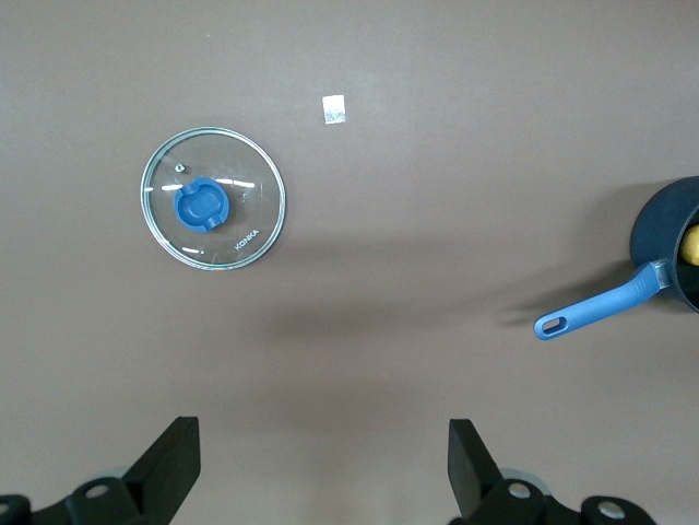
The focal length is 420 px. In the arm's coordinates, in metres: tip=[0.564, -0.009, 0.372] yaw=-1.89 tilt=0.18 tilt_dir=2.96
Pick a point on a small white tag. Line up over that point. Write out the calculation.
Small white tag: pixel (335, 109)
Where the gripper would land: (335, 236)
Offset right in the picture ≈ 0.005 m
Offset up in the picture ≈ 0.150 m
Picture right, in the arm's axes = (cos(yaw), sin(yaw)) = (cos(-1.89), sin(-1.89)) = (-0.314, -0.949)
Picture up, in the arm's axes = (-sin(yaw), cos(yaw)) = (0.949, -0.314)
Move = offset right · picture right + offset up · picture up = 0.005 · (-0.314, -0.949) + 0.150 · (0.949, -0.314) = (0.141, -0.052) m
Target = tip + move = (0.564, -0.009) + (0.141, -0.052) = (0.705, -0.061) m
Distance to move = √(0.141² + (-0.052)²) = 0.150 m
Lined up before the move (within 0.02 m)? 0.150 ≥ 0.02, so no
